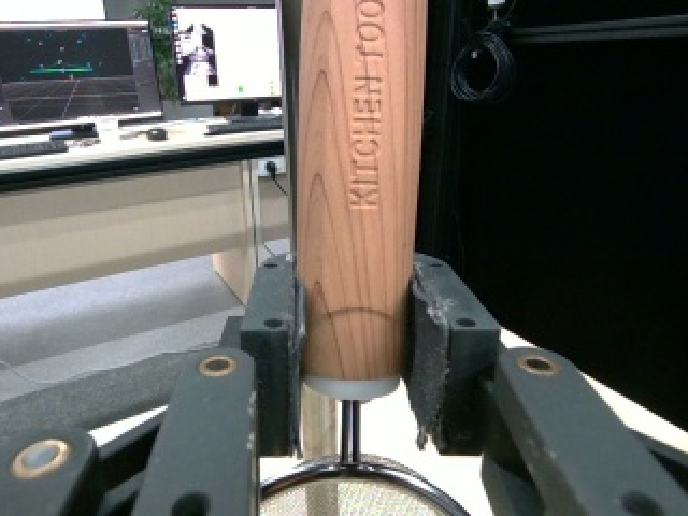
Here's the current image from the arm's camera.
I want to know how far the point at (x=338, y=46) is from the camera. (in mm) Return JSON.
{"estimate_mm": 83}
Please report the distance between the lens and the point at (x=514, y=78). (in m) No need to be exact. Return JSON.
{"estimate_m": 1.10}
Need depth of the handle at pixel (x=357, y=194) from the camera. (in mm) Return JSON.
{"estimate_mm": 88}
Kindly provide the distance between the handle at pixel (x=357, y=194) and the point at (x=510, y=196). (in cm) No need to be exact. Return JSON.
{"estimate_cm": 120}
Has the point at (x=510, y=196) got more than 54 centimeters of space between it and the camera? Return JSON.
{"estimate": true}
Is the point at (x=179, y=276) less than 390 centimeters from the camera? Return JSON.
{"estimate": true}
